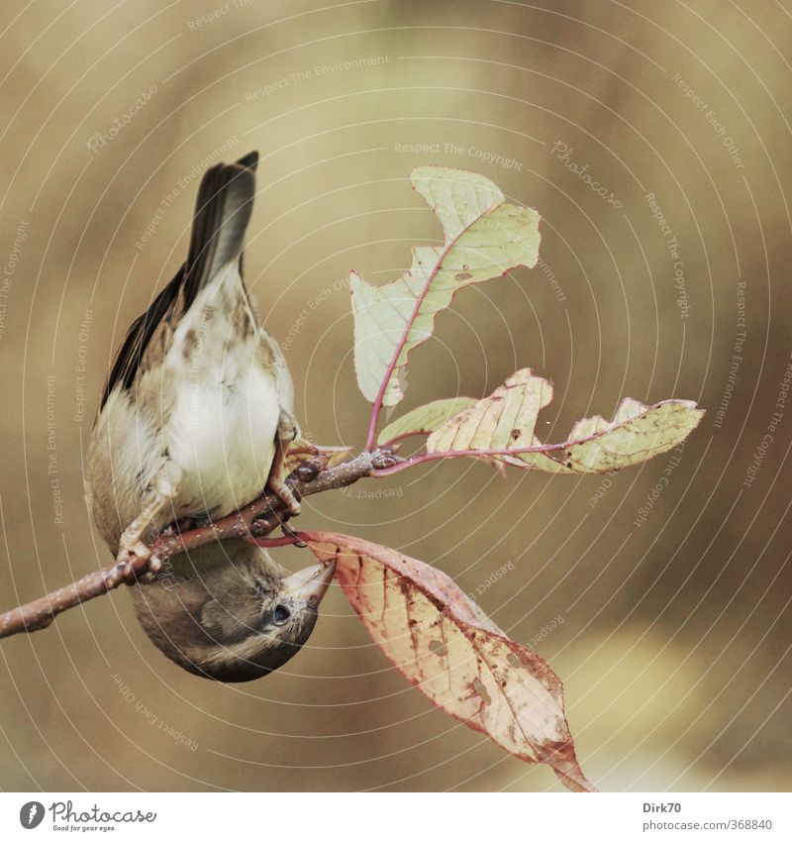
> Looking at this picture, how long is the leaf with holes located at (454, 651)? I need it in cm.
It's 9.2 cm long.
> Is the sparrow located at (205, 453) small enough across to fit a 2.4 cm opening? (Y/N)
N.
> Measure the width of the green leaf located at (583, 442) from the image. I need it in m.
Something like 0.020 m.
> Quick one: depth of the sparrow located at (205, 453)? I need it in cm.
28.6 cm, roughly.
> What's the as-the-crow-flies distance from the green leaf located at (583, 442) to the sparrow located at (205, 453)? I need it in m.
It's about 0.089 m.
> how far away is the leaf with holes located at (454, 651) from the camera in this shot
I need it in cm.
It's roughly 30.8 cm from the lens.
